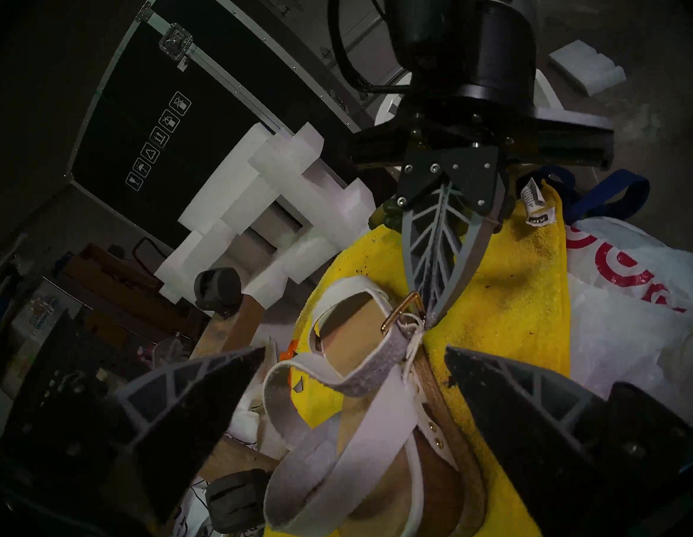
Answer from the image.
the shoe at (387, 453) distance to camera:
10.0 cm.
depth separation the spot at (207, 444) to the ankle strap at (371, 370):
5.2 cm.
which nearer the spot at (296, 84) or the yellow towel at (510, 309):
The yellow towel at (510, 309).
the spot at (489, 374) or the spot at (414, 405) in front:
The spot at (489, 374).
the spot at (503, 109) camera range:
12.1 cm.
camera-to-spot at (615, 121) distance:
113.2 cm.
